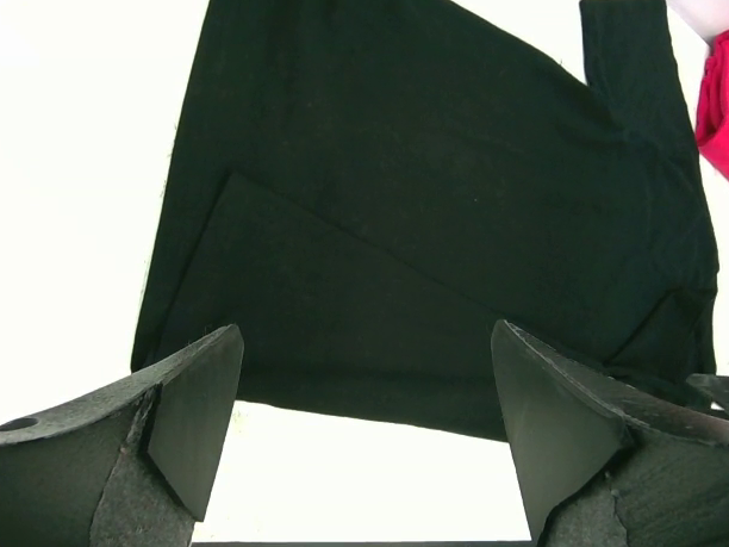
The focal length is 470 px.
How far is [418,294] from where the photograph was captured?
401 millimetres

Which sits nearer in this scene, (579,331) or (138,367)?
(138,367)

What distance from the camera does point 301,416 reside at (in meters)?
0.348

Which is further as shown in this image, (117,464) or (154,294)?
(154,294)

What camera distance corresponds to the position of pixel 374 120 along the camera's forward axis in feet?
1.279

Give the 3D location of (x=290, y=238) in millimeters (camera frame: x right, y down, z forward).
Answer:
(-55, -25, 346)

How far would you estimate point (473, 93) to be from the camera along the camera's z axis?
0.444 m

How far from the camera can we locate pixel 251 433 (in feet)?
1.081

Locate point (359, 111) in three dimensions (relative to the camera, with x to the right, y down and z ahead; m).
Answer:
(-0.004, -0.133, 0.383)

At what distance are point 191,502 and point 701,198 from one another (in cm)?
75.9

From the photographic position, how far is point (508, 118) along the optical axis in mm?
465

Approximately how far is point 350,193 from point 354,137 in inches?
1.83

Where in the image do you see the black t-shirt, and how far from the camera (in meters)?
(435,213), 0.416 meters

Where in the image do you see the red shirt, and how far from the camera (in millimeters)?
(727, 106), 630 millimeters

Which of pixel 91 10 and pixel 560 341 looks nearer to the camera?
pixel 91 10

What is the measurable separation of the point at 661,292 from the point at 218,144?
55.5 centimetres

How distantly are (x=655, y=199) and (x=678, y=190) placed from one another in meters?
0.055

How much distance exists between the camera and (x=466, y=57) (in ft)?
1.450

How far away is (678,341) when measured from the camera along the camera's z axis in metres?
0.591
